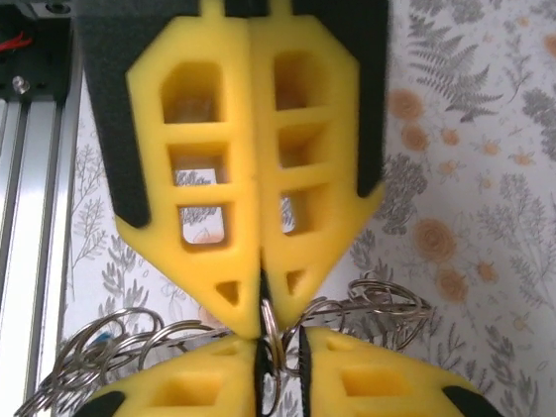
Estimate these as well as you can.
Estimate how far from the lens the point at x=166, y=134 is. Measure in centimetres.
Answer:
About 6.4cm
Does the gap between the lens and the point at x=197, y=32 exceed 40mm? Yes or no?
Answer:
Yes
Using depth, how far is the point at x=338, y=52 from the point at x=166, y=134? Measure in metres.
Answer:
About 0.033m
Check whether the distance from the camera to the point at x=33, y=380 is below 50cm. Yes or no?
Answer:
Yes
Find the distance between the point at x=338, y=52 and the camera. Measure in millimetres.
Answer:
About 66mm
